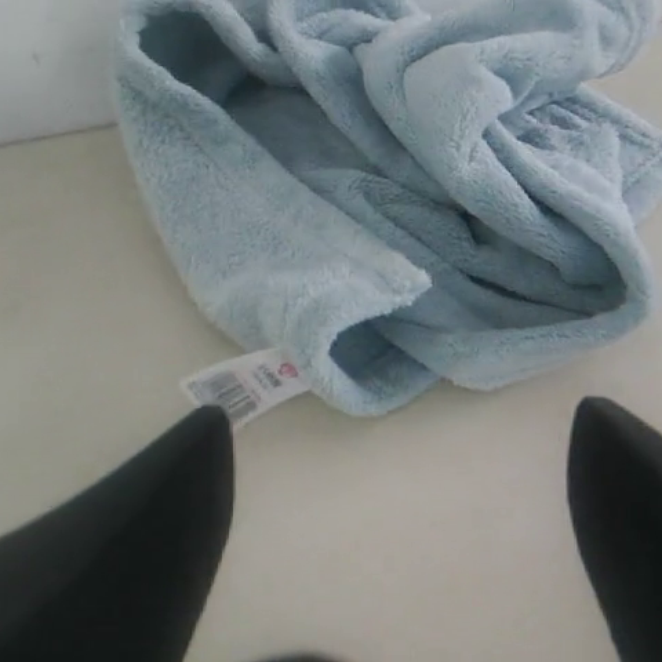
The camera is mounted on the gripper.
Along the viewing direction, how far away is the tag at (244,382)? (Unit: mm)
Answer:
Approx. 273mm.
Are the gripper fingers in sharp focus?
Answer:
No, they look dark and blurry.
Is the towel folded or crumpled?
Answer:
Loosely crumpled
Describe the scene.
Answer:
A fluffy light blue towel lies in a heap on a pale, plain surface, with a white barcoded label sticking out from its edge. Two dark gripper fingers reach in from the lower left and right. A whitish vertical surface is partly visible at the upper left.
